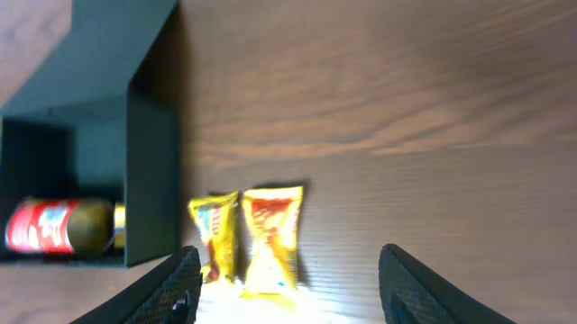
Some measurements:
Input: Give the distance from the end effector fingertips to the packet located at (271,205). Use cm. Roughly is fine. Answer in a sentence.
Output: Measured at the fingertips, my distance to the packet located at (271,205) is 21 centimeters.
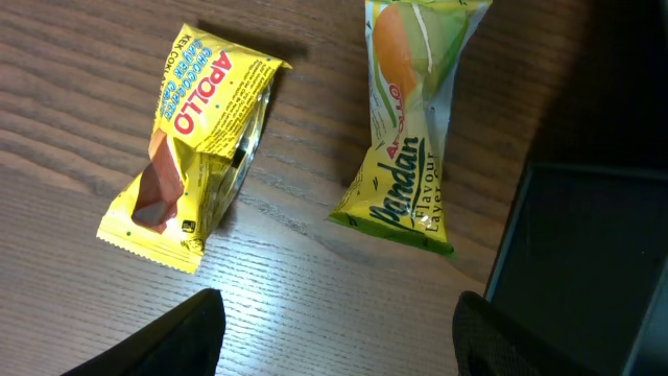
Input: Give the distance from the end effector fingertips to the packet located at (163,215). Use cm. Roughly is fine. Answer in a sentence.
Output: Measured at the fingertips, my distance to the packet located at (163,215) is 10 centimeters.
